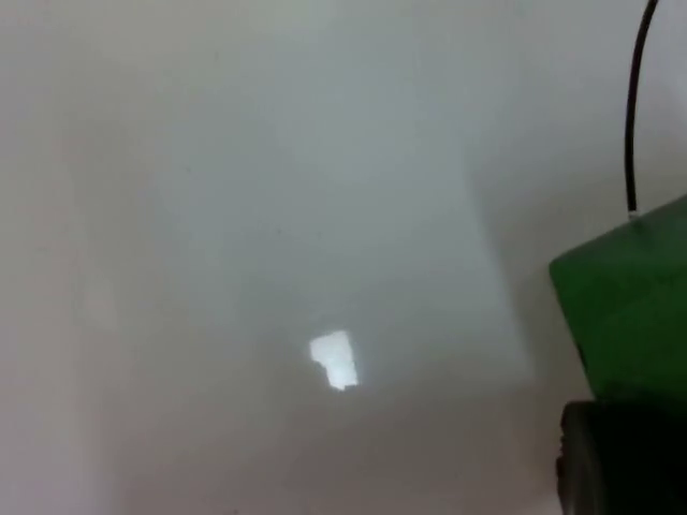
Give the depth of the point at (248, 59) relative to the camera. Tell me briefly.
Roughly 12.2cm from the viewpoint.
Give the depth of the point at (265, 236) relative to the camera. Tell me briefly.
Roughly 12.1cm from the viewpoint.
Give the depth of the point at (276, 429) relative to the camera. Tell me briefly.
Roughly 11.9cm from the viewpoint.
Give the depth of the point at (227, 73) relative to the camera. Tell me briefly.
Roughly 12.1cm from the viewpoint.
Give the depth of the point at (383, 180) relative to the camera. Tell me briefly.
Roughly 12.9cm from the viewpoint.
